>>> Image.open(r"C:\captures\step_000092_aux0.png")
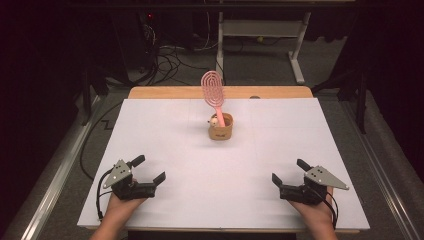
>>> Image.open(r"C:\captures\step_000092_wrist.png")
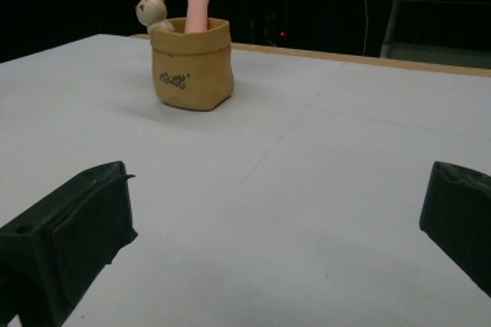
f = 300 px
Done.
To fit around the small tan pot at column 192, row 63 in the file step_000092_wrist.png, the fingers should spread 0.076 metres.
